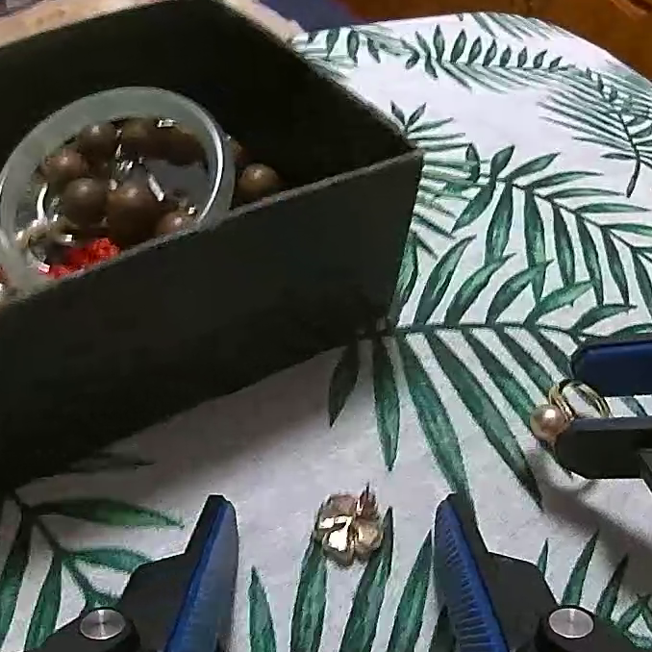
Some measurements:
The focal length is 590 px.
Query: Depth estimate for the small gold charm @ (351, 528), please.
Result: 128 millimetres.
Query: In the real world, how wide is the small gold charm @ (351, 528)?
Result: Close to 16 millimetres.
